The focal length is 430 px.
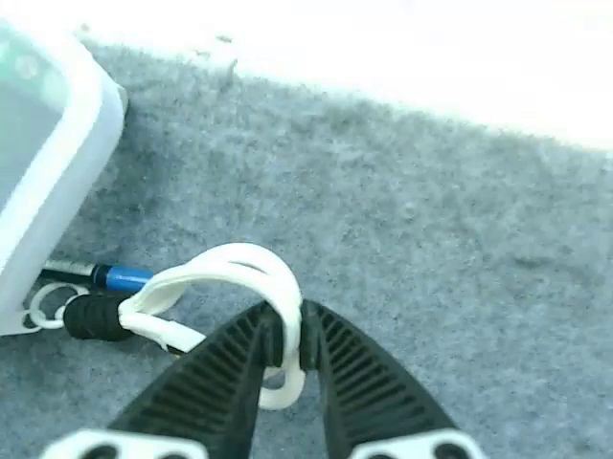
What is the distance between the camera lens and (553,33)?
0.558ft

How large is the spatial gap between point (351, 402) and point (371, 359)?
14mm

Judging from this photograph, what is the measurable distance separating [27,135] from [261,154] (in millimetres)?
97

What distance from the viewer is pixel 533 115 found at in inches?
6.86

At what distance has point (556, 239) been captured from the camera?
18.0 centimetres

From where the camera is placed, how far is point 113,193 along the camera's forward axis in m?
0.18

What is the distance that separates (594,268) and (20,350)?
0.820 feet

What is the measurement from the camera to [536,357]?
18.6 centimetres

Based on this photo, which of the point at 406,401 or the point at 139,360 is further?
the point at 139,360

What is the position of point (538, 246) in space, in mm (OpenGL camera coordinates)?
(92, -7, -180)

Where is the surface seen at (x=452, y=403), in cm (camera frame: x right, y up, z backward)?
(5.9, -7.6, -18.9)

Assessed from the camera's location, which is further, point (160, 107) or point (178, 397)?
point (160, 107)

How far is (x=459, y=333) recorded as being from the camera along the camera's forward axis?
18.5cm

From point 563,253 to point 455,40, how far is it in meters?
0.10

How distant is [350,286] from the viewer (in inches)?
7.25

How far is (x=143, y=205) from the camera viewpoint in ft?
0.60

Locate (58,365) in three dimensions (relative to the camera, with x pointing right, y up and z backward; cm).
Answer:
(-11.4, -6.0, -19.2)

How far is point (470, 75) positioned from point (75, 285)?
18.6 cm

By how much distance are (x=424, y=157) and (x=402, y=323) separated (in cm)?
7.1

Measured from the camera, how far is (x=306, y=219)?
18.1 centimetres

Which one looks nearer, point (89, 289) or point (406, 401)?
point (406, 401)
